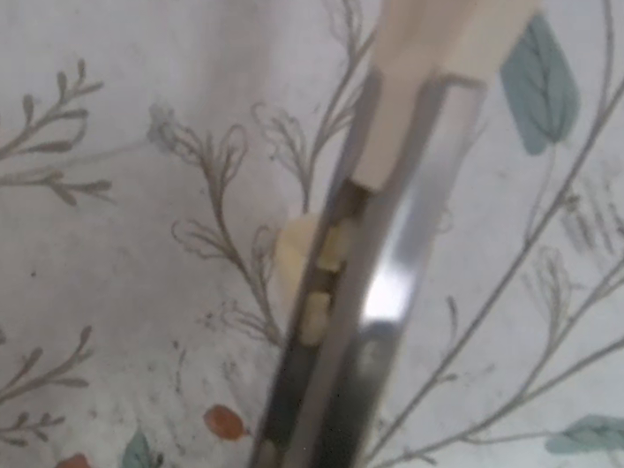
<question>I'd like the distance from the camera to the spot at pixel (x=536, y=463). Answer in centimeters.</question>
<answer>13.8 cm</answer>
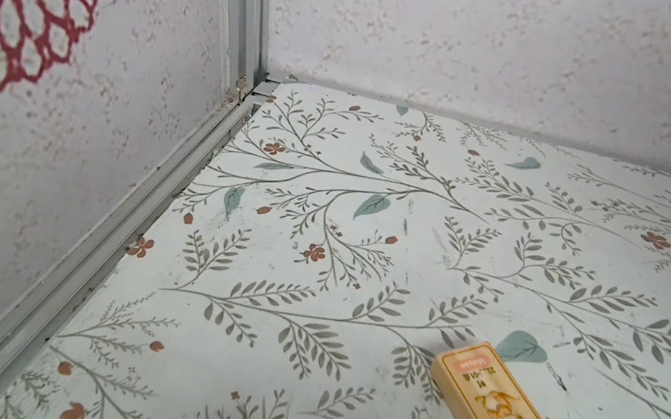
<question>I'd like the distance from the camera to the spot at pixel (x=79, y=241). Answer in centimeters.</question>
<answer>31.2 cm</answer>
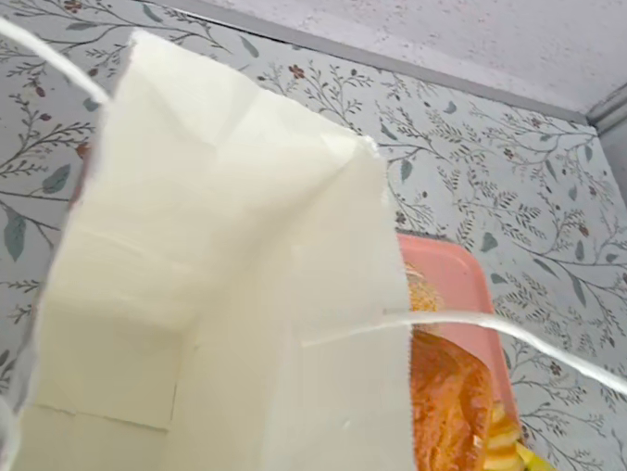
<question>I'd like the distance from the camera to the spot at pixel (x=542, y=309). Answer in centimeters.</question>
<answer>70.3 cm</answer>
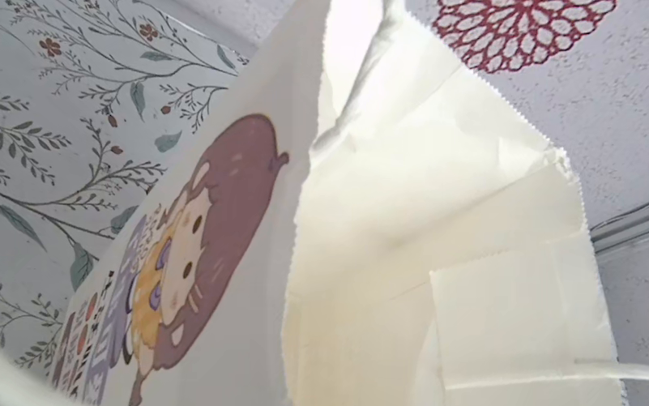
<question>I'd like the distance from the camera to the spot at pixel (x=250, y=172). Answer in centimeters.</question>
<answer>13.5 cm</answer>
